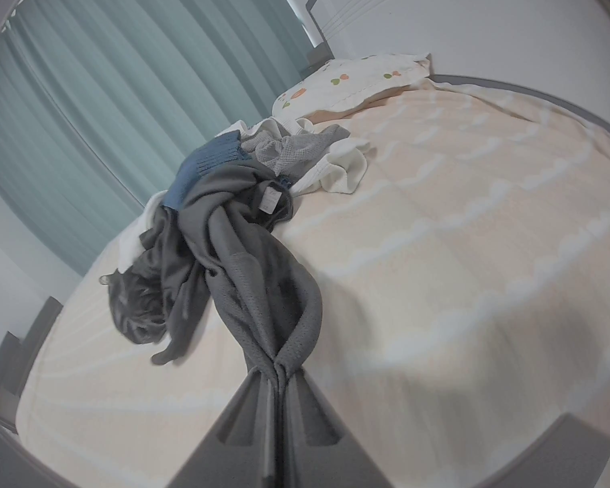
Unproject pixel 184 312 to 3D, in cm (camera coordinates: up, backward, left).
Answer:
(-7.2, -18.8, 12.5)

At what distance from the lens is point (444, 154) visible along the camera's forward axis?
0.710ft

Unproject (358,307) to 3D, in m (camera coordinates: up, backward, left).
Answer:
(-0.043, -0.140, -0.038)

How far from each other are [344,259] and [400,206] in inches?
2.98

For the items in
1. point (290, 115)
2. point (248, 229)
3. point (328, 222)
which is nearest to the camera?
point (248, 229)

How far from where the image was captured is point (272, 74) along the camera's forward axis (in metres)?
1.114

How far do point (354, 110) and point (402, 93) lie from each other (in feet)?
0.442

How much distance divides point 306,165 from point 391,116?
9.33 inches

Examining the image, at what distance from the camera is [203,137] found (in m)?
1.252

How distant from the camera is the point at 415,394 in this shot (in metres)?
0.089

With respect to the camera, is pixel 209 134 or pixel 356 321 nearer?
pixel 356 321

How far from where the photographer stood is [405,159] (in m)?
0.241

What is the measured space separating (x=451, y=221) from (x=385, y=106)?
390 millimetres

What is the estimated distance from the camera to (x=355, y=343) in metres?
0.123

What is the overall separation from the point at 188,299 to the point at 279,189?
169mm

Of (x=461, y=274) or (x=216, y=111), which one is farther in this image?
(x=216, y=111)

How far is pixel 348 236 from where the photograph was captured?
0.193 meters

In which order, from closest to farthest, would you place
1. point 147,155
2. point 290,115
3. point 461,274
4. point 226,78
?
point 461,274
point 290,115
point 226,78
point 147,155

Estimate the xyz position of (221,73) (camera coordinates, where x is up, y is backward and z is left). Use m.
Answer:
(1.082, -1.029, 0.478)

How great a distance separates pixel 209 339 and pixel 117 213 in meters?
2.027

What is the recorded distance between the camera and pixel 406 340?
11.1 cm

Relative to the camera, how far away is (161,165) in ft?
4.217
